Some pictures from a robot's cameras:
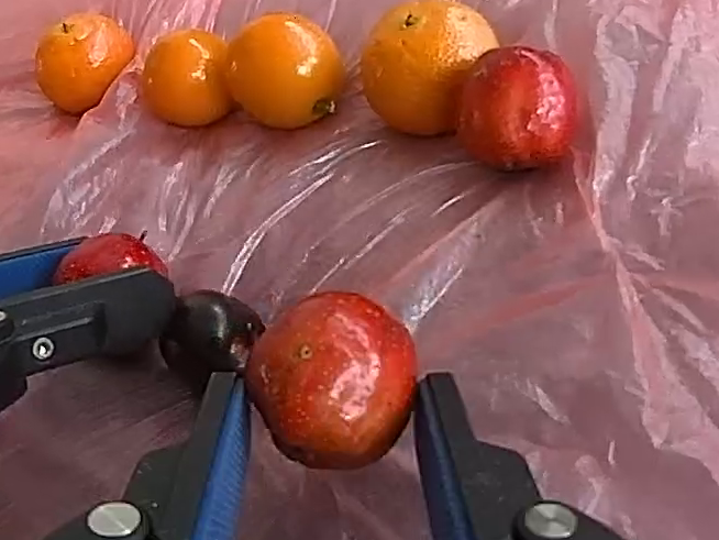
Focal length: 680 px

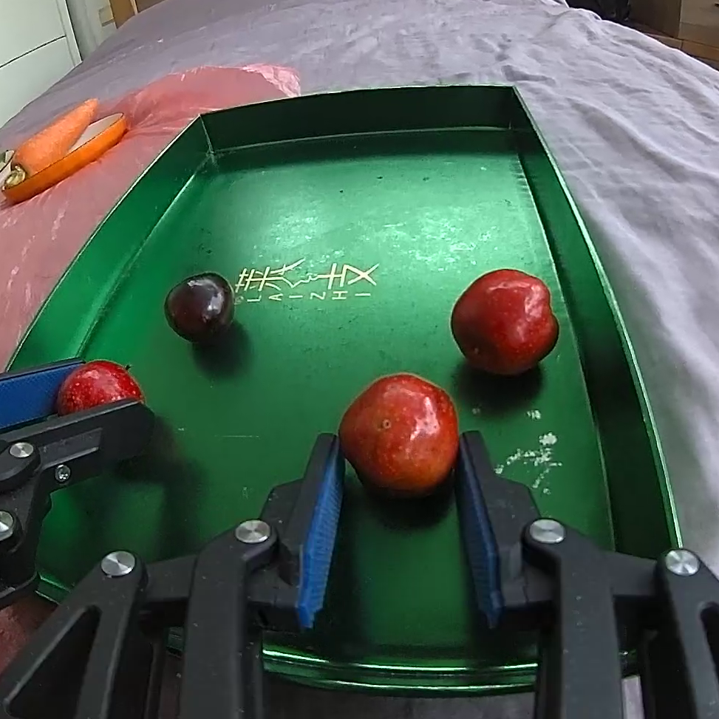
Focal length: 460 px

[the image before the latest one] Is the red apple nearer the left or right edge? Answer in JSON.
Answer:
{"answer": "right"}
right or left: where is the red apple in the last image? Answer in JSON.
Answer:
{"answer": "left"}
